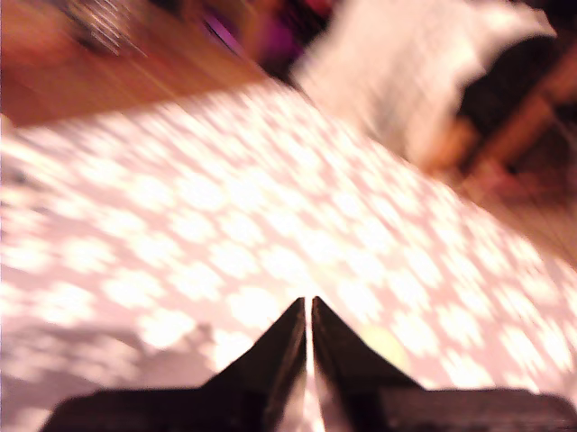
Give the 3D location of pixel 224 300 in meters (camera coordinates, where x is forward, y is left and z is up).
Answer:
(0.300, 0.049, -0.060)

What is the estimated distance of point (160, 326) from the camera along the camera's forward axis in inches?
10.78

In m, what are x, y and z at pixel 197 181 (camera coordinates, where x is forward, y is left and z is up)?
(0.401, 0.092, 0.038)

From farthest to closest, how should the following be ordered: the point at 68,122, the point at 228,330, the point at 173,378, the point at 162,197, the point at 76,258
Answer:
the point at 68,122 → the point at 162,197 → the point at 76,258 → the point at 228,330 → the point at 173,378

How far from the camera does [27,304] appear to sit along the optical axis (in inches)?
10.53

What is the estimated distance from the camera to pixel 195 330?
277 millimetres

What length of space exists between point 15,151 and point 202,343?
27.1cm

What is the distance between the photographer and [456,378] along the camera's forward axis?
0.29 meters

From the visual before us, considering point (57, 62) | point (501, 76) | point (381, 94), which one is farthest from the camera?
point (381, 94)

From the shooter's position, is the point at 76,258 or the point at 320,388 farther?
the point at 76,258

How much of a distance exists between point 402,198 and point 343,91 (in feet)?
1.18

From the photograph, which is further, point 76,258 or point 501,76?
point 501,76

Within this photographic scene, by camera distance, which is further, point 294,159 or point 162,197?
point 294,159

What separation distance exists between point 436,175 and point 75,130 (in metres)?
0.50

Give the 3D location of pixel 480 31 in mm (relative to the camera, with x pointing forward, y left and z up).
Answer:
(548, -253, 253)

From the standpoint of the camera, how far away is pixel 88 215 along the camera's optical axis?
33.7cm

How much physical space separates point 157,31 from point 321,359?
732 millimetres

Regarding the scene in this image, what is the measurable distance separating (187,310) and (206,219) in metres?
0.10

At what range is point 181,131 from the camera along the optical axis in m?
0.47

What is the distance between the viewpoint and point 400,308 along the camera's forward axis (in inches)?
12.94

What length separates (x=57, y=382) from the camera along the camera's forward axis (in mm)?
235

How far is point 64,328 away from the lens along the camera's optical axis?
0.26 meters

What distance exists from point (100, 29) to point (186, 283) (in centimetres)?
46.4
